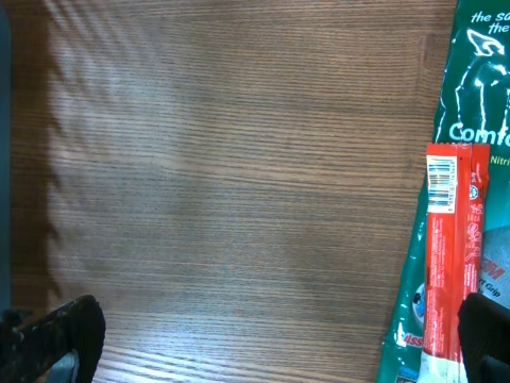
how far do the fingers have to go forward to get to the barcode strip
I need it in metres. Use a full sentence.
The approach depth from the fingertips to the barcode strip is about 0.11 m.

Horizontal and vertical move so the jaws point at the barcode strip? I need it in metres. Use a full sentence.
Pointing the fingers straight at the barcode strip calls for a shift of 0.09 m to the right and 0.00 m up.

